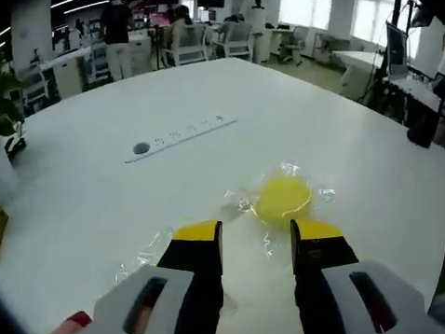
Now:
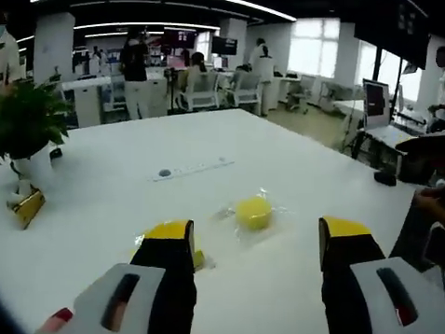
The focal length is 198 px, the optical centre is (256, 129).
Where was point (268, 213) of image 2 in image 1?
[305, 204]
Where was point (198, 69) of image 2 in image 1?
[184, 22]
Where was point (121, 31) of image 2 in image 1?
[101, 0]
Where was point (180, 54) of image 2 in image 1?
[163, 11]
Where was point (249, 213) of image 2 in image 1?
[279, 207]
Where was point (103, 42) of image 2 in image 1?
[84, 14]
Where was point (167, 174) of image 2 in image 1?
[145, 150]
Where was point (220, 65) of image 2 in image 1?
[207, 19]
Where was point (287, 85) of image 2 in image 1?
[279, 36]
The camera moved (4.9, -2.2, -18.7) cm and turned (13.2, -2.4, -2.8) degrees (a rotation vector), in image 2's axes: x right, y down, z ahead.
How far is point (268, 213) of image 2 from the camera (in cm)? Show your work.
In image 1: (305, 204)
Lens distortion: too large to triangulate
Depth by eye ≈ 41.1 cm
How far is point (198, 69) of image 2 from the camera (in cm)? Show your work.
In image 1: (184, 22)
Lens distortion: too large to triangulate
Depth by eye ≈ 257.0 cm
